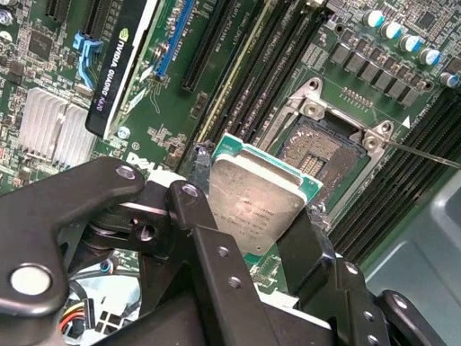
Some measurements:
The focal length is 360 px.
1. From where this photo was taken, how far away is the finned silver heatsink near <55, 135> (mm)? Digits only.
225
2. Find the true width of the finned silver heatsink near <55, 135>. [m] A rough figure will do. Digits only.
0.04
